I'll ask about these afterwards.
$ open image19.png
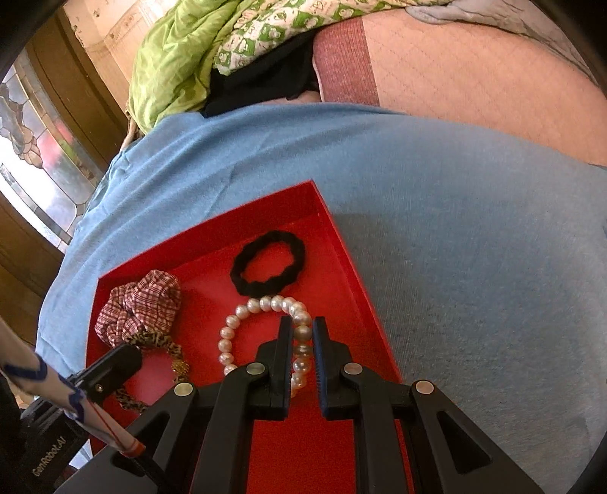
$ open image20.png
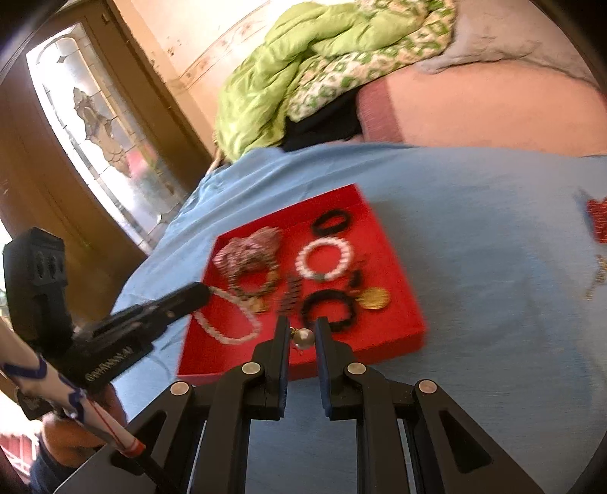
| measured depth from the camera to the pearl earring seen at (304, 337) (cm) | 12.0 |
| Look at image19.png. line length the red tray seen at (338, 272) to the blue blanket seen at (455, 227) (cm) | 10.3 |
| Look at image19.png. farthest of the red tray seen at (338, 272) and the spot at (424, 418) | red tray seen at (338, 272) |
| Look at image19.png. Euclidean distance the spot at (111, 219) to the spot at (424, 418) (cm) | 42.7 |
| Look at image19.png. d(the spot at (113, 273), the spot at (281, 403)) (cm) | 21.6 |
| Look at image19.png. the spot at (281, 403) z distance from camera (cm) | 6.6 |
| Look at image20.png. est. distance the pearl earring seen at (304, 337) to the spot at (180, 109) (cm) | 127.0 |
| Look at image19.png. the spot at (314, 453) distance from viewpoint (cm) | 9.9 |
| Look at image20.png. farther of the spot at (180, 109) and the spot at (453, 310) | spot at (180, 109) |
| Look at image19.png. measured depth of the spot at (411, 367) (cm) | 11.4 |
